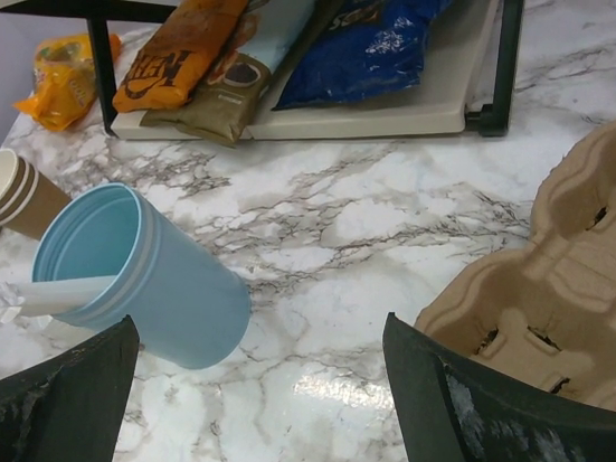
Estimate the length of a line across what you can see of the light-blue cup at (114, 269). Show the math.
Real size ≈ 18.4 cm
Opposite edges: (54, 219), (222, 359)
Size in pixels = √((222 − 54)² + (359 − 219)²) = 219 px
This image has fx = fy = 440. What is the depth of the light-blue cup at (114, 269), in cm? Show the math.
Distance = focal length × real size / size in pixels = 440 × 18.4 / 219 = 37.0 cm
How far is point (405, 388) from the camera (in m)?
0.124
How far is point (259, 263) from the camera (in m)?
0.437
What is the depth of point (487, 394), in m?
0.081
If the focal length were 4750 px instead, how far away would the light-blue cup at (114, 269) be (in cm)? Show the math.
Distance = focal length × real size / size in pixels = 4750 × 18.4 / 219 = 399.1 cm
